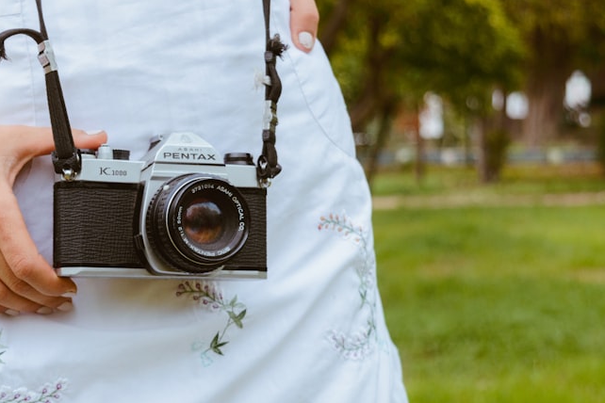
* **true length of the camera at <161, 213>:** 0.141 meters.
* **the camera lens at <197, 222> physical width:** 0.065 meters.
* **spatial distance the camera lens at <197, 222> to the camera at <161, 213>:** 0.031 meters.
